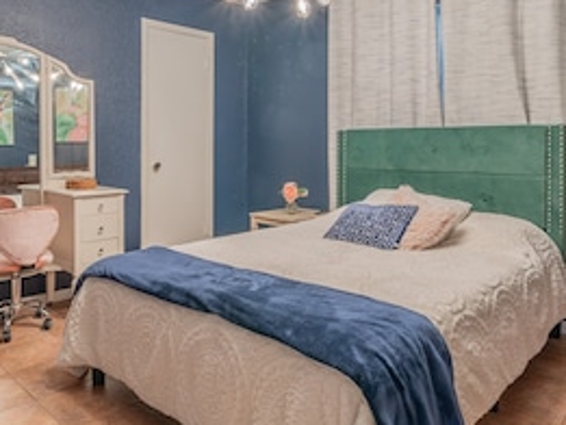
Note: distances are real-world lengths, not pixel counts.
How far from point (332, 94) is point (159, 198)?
173cm

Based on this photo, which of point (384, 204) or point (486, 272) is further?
point (384, 204)

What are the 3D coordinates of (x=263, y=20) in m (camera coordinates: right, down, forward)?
(-0.20, -1.87, 4.65)

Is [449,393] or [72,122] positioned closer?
[449,393]

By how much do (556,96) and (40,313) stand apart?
11.4 feet

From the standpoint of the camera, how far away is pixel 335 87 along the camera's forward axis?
3986mm

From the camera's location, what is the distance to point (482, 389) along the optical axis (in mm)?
1859

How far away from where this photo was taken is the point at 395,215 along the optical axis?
2838mm

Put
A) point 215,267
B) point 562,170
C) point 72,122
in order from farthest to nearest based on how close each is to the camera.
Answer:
1. point 72,122
2. point 562,170
3. point 215,267

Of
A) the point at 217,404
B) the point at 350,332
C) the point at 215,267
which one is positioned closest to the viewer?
the point at 350,332

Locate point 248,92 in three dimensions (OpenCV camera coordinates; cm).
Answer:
(-35, -123, 487)

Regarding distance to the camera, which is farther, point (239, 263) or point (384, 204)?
point (384, 204)

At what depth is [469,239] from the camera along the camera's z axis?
9.07 ft

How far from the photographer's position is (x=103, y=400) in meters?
2.37

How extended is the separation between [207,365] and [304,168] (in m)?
2.91

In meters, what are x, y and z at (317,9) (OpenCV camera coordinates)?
(0.29, -1.78, 4.19)

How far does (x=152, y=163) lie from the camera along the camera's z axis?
14.0 feet

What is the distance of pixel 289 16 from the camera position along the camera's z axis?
14.5ft

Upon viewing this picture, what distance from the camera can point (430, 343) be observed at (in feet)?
5.14

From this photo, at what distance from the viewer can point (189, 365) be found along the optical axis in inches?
74.0

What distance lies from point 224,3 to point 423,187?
2578 millimetres

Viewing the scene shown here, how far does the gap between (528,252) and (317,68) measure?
95.8 inches

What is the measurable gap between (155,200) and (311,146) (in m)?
1.45
